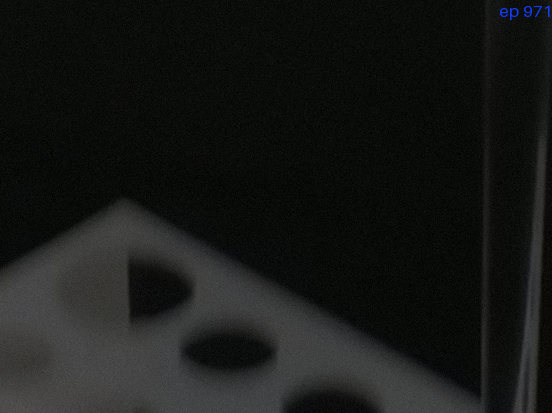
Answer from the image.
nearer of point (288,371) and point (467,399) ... point (288,371)
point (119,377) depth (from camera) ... 27.3 centimeters
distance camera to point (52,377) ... 27.3 centimeters
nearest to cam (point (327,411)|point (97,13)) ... point (327,411)
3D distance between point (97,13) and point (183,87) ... 7.2 centimeters
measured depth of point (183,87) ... 55.1 centimeters
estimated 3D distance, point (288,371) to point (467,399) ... 14.2 centimeters
